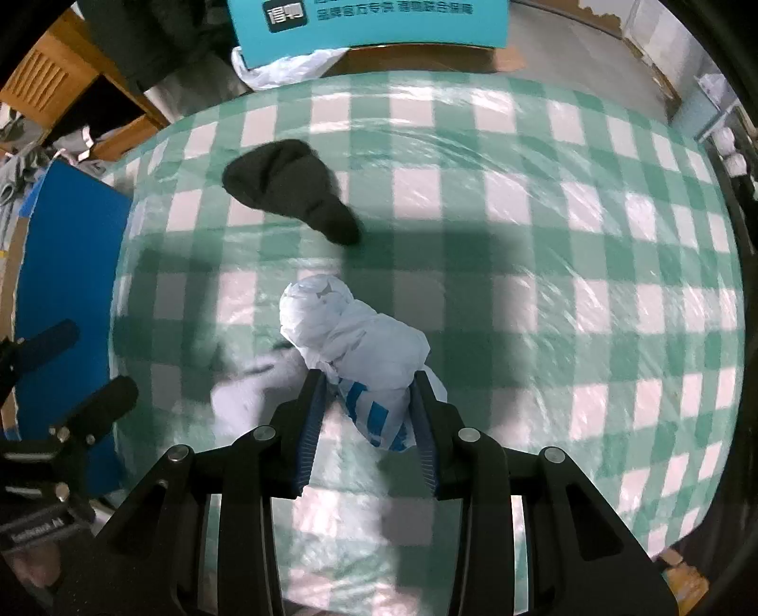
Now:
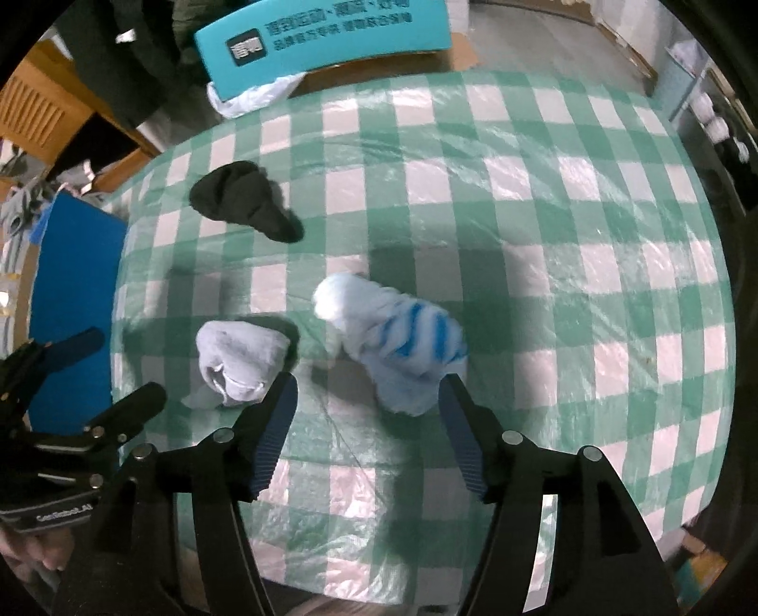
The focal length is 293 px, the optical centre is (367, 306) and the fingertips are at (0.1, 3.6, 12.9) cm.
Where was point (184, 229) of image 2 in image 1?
[208, 213]
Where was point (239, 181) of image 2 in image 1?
[294, 165]
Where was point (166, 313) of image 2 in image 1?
[183, 314]
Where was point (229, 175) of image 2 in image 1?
[278, 156]
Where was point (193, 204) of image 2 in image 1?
[226, 187]
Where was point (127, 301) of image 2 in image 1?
[132, 295]
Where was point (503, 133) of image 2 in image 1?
[581, 159]
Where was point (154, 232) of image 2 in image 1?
[168, 214]
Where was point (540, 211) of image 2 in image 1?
[608, 247]
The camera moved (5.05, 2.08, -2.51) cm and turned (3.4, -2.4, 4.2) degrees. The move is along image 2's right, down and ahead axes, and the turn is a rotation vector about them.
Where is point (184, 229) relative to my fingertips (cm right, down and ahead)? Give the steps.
Same point in image 1: (208, 213)
Lens distortion: too large to triangulate
Depth by eye ≈ 22.7 cm
Right of the camera ≈ -16.9 cm
Down from the camera ≈ -7.2 cm
From the fingertips = (right, down, depth) - fingertips = (-16.9, -7.2, 22.7) - (0.1, 3.6, 12.9) = (-17.0, -10.8, 9.8) cm
Would closing now pinch that exact spot? no
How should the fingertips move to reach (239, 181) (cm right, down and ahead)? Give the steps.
Same point in image 1: (294, 165)
Lens distortion: too large to triangulate
Depth by eye ≈ 18.5 cm
Right of the camera ≈ -9.3 cm
Down from the camera ≈ -9.1 cm
From the fingertips = (right, down, depth) - fingertips = (-9.3, -9.1, 18.5) - (0.1, 3.6, 12.9) = (-9.4, -12.7, 5.6) cm
Would closing now pinch that exact spot? no
